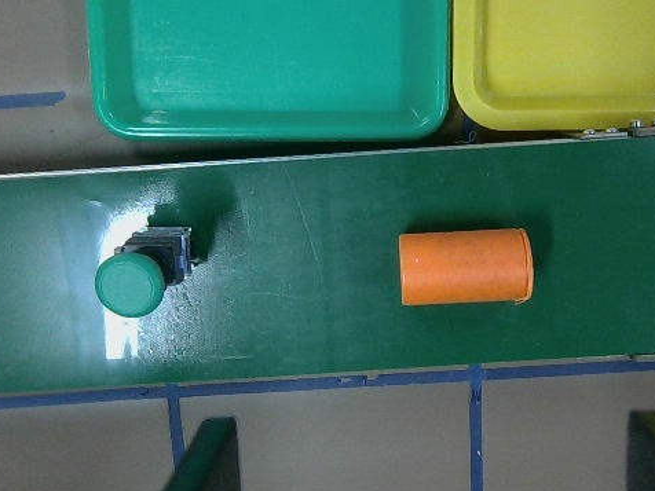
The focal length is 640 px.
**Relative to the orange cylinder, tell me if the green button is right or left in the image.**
Left

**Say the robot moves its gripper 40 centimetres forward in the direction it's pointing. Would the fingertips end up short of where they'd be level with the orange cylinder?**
No

